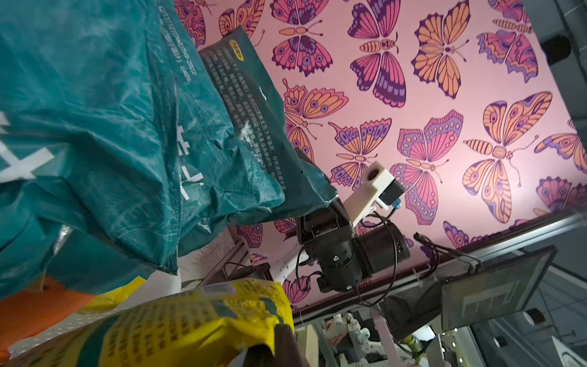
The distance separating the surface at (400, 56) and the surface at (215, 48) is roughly 23.9in.
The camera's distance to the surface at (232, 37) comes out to 12.2in.
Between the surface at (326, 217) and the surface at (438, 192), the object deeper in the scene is the surface at (438, 192).
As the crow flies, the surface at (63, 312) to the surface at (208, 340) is 6.9in.
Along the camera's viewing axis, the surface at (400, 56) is 29.1in out.
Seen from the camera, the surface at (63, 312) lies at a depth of 7.0in.
